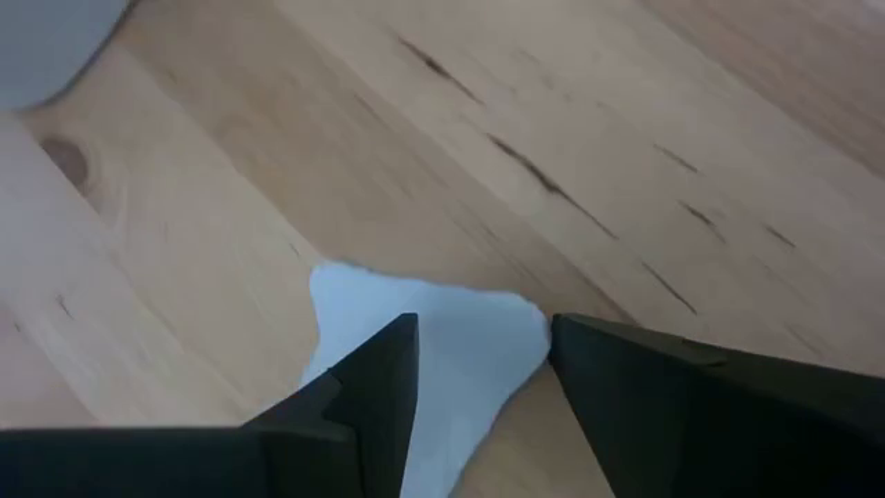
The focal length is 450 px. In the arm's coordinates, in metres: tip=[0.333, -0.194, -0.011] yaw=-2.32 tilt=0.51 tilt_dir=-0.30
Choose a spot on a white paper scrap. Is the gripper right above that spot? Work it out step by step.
White paper scrap: at (463, 346)
Going straight down, the gripper lands at: (487, 327)
Gap right in the picture ≈ -0.005 m
Gap up in the picture ≈ -0.003 m
Picture right, in the arm's axes = (cos(yaw), sin(yaw)) = (cos(-2.32), sin(-2.32)) = (-0.681, -0.732)
Picture up, in the arm's axes = (-sin(yaw), cos(yaw)) = (0.732, -0.681)
Move = gap right · picture right + gap up · picture up = -0.005 · (-0.681, -0.732) + (-0.003) · (0.732, -0.681) = (0.001, 0.006) m
Goal = tip + move = (0.333, -0.194) + (0.001, 0.006) = (0.334, -0.188) m
Length of the move = √(0.001² + 0.006²) = 0.006 m
Lined up (within 0.02 m)? 0.006 < 0.02, so yes
